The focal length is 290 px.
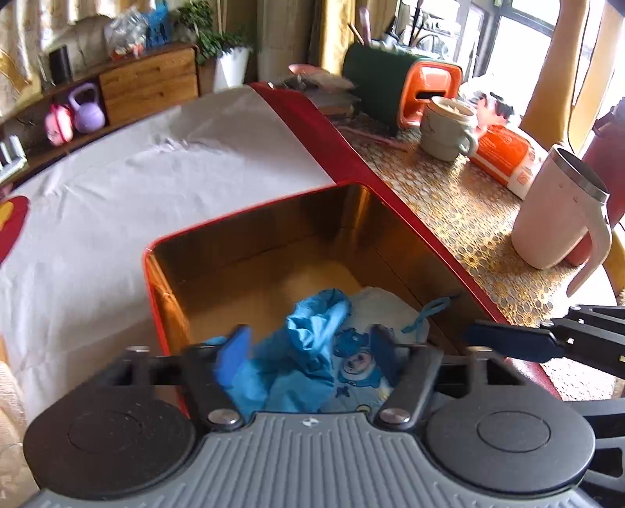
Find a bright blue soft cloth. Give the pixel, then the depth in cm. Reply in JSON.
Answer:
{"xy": [308, 344], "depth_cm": 15.1}

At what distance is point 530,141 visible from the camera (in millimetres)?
332

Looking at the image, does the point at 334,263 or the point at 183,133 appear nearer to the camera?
the point at 334,263

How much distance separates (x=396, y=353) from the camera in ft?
0.311

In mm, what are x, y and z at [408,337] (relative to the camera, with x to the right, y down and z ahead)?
(66, 51, 182)

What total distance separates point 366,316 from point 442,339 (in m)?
0.062

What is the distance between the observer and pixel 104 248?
0.797 ft

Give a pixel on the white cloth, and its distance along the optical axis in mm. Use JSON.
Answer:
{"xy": [116, 195], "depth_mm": 293}

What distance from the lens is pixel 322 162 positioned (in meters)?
0.332

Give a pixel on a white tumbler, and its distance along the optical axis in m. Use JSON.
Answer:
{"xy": [554, 210], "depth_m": 0.219}

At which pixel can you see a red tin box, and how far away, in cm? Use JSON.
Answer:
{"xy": [250, 213], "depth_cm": 19.9}

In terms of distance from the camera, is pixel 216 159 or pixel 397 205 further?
pixel 216 159

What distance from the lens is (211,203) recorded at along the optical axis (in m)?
0.292

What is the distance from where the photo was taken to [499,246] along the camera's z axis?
290 millimetres

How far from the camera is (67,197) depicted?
28.7 centimetres

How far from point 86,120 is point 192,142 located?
121.7 centimetres

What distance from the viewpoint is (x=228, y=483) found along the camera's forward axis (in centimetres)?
3.7

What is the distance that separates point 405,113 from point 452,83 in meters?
0.140

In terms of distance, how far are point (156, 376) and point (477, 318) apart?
0.179m

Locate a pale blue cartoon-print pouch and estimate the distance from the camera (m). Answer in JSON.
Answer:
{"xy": [359, 363], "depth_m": 0.172}

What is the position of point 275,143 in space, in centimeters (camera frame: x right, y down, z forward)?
(-4.2, -14.5, 34.5)

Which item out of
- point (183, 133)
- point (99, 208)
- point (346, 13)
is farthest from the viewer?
point (346, 13)

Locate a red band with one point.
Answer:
[332,145]
